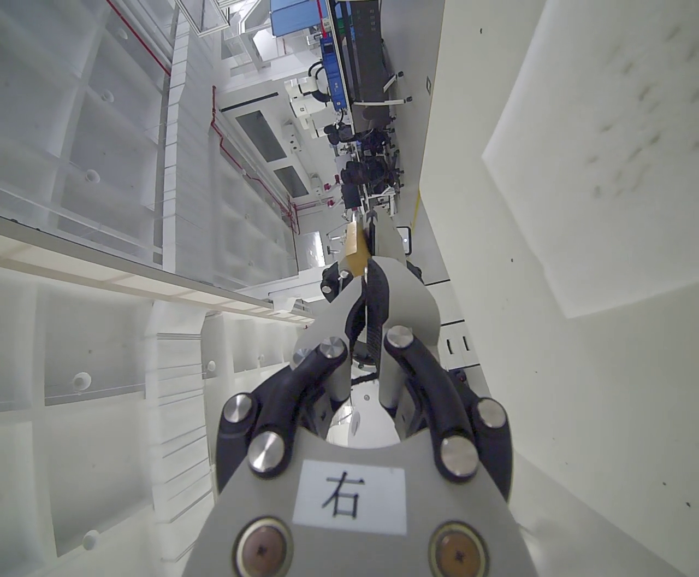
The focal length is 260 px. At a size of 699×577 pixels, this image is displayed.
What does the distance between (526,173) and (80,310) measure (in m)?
3.325

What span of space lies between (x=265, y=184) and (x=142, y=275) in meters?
4.012

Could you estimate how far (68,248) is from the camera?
73.36 inches

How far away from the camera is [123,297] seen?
2630mm

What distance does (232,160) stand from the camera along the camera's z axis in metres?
4.811

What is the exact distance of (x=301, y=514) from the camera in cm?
4.8

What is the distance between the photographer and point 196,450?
2.925 m

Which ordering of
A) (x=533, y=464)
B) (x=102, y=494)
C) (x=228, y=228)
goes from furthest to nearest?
1. (x=228, y=228)
2. (x=102, y=494)
3. (x=533, y=464)

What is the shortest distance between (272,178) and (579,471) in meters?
6.689

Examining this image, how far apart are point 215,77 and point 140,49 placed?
1199mm

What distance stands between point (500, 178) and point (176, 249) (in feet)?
12.362

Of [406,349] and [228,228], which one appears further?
[228,228]

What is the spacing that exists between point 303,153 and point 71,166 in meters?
4.056

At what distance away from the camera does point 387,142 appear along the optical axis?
4.492m

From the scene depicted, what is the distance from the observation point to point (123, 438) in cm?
232.5

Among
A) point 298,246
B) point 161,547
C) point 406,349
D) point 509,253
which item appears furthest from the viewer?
point 298,246

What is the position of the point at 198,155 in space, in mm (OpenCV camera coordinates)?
(-2265, -1779, 3784)

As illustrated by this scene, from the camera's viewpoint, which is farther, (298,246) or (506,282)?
(298,246)

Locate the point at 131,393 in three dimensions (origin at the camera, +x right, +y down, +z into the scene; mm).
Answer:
(-2236, 1201, 2516)

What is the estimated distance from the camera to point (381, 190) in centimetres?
494.6

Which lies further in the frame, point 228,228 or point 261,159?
point 261,159

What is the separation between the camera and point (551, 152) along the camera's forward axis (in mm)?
200

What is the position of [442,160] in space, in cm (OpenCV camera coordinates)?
(15.5, -19.4, 44.2)
